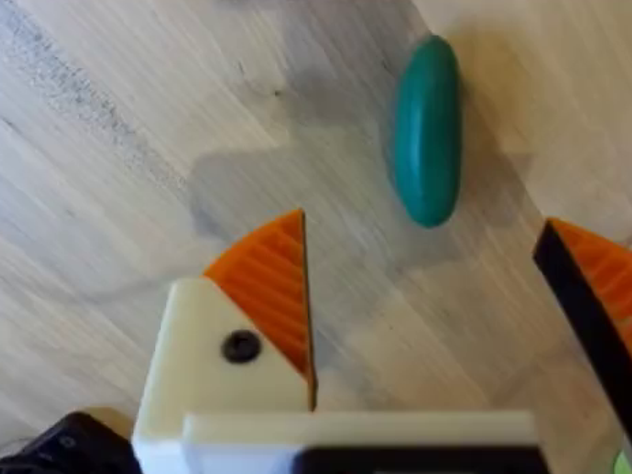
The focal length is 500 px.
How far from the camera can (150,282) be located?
0.882ft

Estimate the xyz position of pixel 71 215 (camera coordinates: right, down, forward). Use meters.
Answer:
(-0.126, -0.011, 0.253)

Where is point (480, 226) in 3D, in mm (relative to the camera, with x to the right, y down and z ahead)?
(94, -6, 286)

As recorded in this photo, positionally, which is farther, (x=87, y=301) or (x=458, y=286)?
(x=458, y=286)

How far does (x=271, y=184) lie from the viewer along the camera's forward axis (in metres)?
0.261

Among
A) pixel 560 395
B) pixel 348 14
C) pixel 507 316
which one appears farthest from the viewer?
pixel 560 395

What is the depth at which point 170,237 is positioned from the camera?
0.263 m

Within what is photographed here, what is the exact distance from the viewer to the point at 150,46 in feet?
0.764

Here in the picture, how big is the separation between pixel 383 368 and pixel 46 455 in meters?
0.205

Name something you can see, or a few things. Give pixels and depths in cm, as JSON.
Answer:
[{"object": "dark green oblong toy vegetable", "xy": [429, 131], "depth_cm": 23.0}]

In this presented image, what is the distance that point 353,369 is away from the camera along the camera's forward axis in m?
0.303

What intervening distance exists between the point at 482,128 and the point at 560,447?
0.230 metres

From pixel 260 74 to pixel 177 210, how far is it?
8.1 cm

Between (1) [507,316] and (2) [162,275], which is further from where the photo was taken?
(1) [507,316]

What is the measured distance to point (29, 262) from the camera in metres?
0.257

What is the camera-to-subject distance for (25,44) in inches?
8.88

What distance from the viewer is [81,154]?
0.798ft

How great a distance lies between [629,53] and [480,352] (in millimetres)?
186
